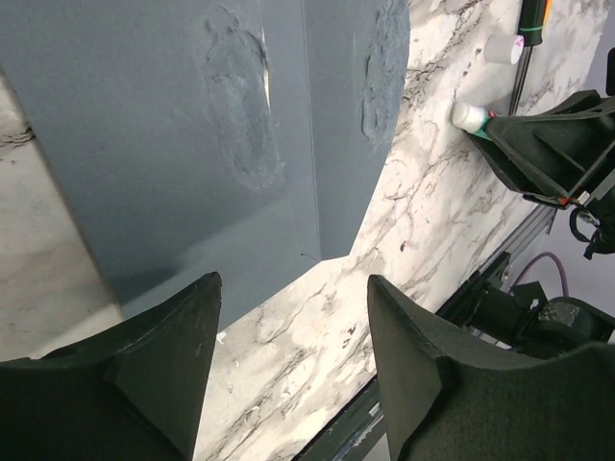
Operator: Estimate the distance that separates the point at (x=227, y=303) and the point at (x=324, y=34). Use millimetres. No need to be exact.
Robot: 134
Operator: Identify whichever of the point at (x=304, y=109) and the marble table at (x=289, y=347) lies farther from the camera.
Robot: marble table at (x=289, y=347)
